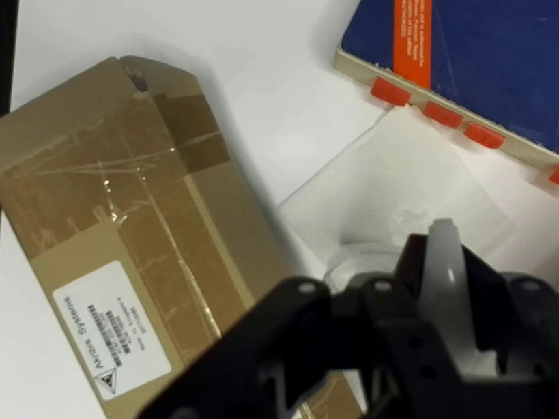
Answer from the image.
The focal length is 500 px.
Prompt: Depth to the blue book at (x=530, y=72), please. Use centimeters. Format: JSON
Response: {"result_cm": 30.6}

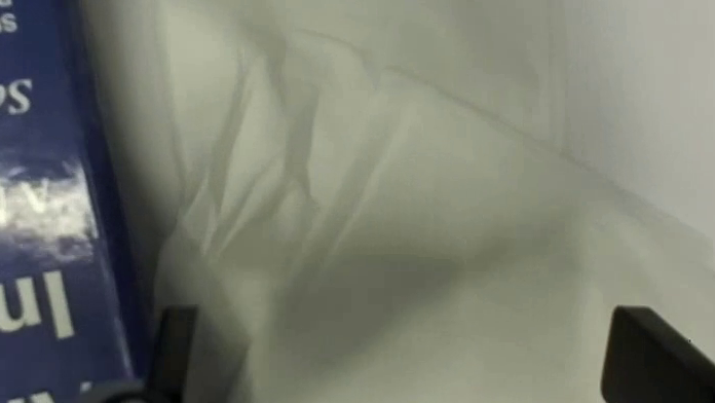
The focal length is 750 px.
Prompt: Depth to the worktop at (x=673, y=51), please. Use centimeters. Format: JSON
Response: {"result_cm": 26.1}

